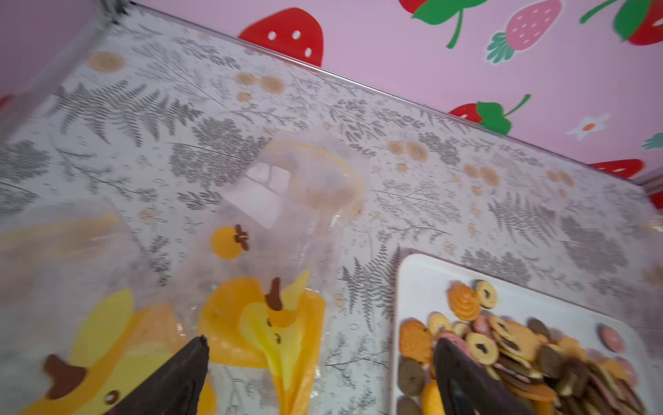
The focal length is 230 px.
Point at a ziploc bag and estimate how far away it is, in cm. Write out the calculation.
Pixel: (277, 271)
Edges: (196, 243), (334, 281)
Span in the image = √((334 - 196)² + (281 - 243)²) = 143 px
Actual span ≈ 15.0 cm
Depth = focal length · actual span / span in the image = 230 · 15.0 / 143 = 24.1 cm
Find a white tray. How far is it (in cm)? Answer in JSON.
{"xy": [426, 274], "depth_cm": 28.4}
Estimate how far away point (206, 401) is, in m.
0.188
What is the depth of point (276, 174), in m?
0.299
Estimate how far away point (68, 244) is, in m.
0.213
